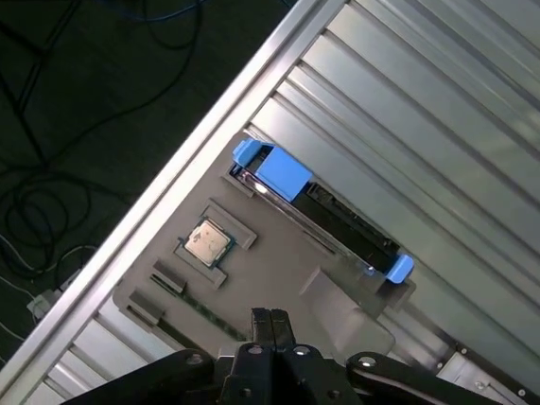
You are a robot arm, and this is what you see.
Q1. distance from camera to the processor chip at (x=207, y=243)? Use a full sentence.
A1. In camera coordinates, the processor chip at (x=207, y=243) has a depth of 0.345 metres.

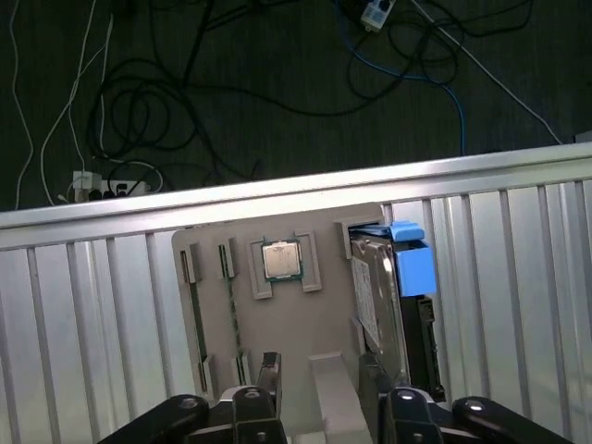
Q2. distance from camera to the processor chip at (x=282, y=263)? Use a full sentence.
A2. In camera coordinates, the processor chip at (x=282, y=263) has a depth of 0.345 metres.

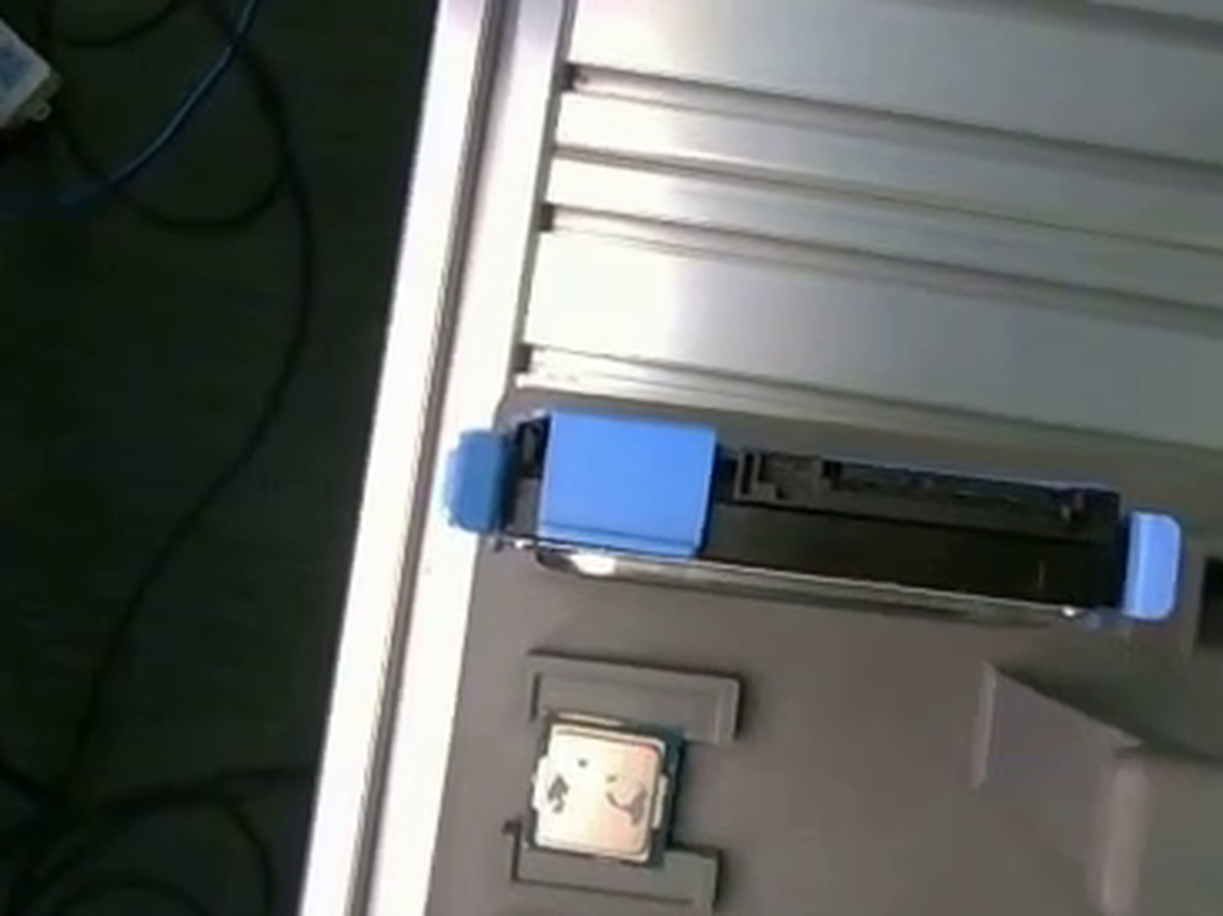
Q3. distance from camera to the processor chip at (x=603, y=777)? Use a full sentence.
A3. In camera coordinates, the processor chip at (x=603, y=777) has a depth of 0.345 metres.

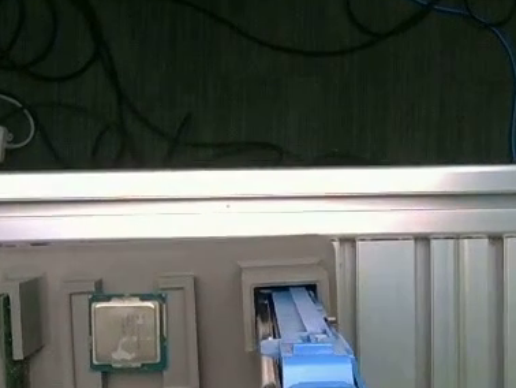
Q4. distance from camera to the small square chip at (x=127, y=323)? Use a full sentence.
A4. In camera coordinates, the small square chip at (x=127, y=323) has a depth of 0.258 metres.

